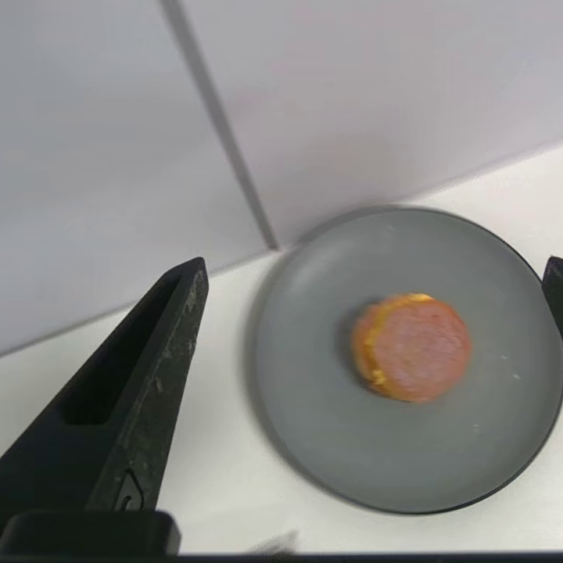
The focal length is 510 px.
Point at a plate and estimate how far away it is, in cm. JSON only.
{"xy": [409, 458], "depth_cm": 35.3}
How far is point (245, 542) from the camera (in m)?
0.348
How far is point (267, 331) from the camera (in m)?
0.387
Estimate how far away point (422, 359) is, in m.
0.339
